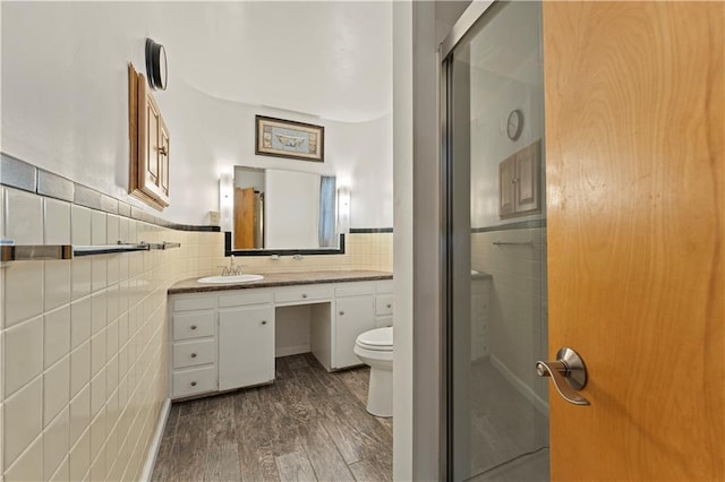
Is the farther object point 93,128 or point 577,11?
point 93,128

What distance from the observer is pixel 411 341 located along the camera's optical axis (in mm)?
1123

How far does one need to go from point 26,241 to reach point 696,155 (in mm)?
1082

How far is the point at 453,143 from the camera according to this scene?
1.11m

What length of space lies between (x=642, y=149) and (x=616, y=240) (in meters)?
0.15

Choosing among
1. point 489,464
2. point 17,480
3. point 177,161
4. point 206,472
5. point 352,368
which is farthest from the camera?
point 352,368

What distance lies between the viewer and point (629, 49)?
50cm

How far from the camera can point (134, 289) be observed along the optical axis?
1205 mm

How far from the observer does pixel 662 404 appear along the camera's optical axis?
1.48 ft

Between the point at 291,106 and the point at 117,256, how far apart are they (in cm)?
213

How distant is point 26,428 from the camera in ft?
1.86

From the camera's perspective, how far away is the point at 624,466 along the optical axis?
0.50 metres

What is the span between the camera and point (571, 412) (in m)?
0.61

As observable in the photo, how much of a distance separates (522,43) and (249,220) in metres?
2.44

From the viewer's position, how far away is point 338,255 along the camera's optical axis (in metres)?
3.15

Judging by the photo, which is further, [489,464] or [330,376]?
[330,376]

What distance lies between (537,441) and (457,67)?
47.3 inches

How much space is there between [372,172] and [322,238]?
87 centimetres

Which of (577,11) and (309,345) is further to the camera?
(309,345)

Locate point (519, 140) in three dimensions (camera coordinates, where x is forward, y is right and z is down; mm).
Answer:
(883, 451, -288)

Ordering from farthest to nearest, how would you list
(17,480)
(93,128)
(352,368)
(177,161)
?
1. (352,368)
2. (177,161)
3. (93,128)
4. (17,480)

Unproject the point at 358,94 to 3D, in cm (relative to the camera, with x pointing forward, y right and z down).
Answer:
(254, -3, -121)

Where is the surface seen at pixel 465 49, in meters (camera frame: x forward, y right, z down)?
(1.05, 0.35, -0.66)
